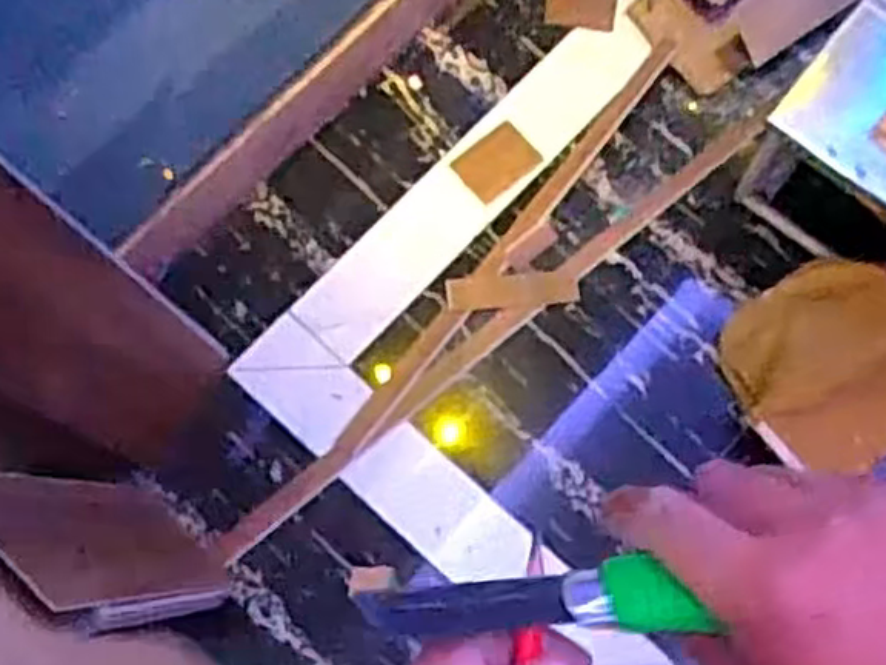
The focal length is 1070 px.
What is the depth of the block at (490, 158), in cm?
152.9
